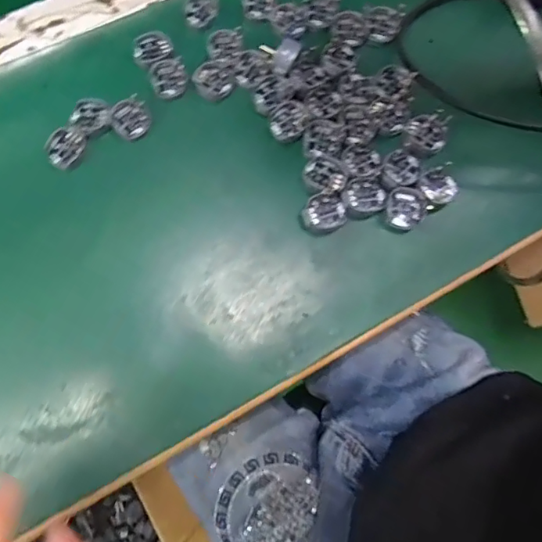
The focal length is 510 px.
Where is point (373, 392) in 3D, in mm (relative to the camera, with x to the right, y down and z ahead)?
(91, 110, 533)

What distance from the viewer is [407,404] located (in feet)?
1.661

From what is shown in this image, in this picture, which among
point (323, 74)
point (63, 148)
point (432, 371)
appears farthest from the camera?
point (432, 371)

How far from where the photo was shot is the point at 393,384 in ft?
1.714

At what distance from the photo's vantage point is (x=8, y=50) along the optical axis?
0.347m

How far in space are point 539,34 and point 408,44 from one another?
0.169 m

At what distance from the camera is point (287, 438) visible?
1.685 ft

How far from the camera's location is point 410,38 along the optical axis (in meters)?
0.396

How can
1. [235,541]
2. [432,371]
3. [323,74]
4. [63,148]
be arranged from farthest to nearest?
[432,371] > [235,541] > [323,74] > [63,148]

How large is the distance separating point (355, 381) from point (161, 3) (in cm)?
39.7

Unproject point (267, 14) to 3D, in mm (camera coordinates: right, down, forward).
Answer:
(-3, -202, 382)

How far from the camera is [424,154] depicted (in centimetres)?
37.9

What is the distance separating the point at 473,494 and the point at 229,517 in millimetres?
195

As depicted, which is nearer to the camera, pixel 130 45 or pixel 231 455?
pixel 130 45

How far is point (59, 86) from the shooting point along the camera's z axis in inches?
14.08

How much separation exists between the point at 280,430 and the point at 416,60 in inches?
13.57

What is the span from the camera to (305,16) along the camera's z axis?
1.272ft

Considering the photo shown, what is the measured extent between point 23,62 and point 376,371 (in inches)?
16.65

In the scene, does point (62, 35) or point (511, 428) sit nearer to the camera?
point (62, 35)

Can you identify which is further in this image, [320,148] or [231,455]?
[231,455]

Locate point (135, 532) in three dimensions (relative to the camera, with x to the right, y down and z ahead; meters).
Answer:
(-0.207, 0.379, 0.789)

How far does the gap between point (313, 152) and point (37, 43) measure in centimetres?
22.8

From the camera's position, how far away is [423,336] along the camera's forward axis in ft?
1.744
